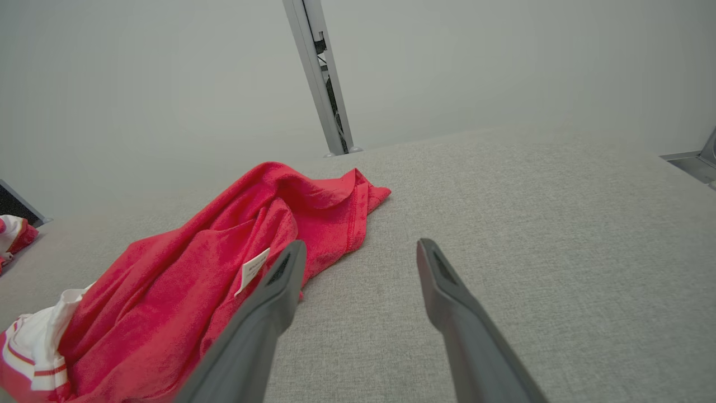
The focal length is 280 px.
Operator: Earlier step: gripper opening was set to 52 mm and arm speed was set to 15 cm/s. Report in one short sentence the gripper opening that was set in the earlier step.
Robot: The gripper opening was set to 52 mm.
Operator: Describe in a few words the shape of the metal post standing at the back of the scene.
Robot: Long, straight and narrow
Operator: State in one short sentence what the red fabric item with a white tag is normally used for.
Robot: It looks like a piece of clothing, which is normally worn on the body.
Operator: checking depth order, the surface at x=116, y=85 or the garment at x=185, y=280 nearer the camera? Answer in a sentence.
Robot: Between the surface at x=116, y=85 and the garment at x=185, y=280, the one more in the foreground is the garment at x=185, y=280.
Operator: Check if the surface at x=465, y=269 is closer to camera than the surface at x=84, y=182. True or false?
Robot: True.
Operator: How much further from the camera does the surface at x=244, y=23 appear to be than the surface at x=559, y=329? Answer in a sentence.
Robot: The distance from the camera to the surface at x=244, y=23 exceeds that to the surface at x=559, y=329 by 15in.
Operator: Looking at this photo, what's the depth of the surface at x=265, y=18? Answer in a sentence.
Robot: The distance from the camera to the surface at x=265, y=18 is 21in.
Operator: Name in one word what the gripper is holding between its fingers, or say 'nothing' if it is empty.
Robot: Nothing
